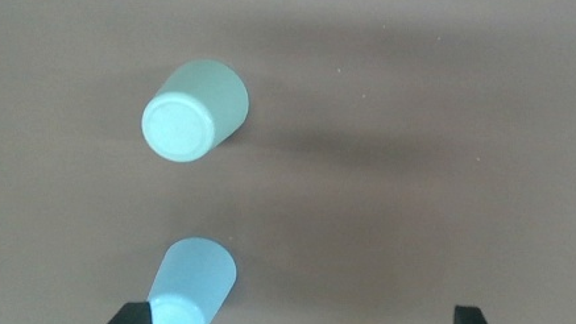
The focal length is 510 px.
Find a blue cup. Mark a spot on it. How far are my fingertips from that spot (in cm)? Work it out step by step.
Where the fingertips would meet: at (308, 316), depth ≈ 16.4 cm
Blue cup: at (199, 106), depth ≈ 38.2 cm
Forward = object depth - fingertip depth = 38.2 - 16.4 = 21.8 cm
Right of the fingertips ≈ -9.6 cm
Down from the fingertips ≈ -7.9 cm
Distance = sqrt(forward^2 + right^2 + down^2) = sqrt(21.8^2 + (-9.6)^2 + (-7.9)^2) = 25.1 cm
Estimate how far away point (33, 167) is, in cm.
49.3
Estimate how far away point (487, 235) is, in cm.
50.7
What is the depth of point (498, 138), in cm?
47.3
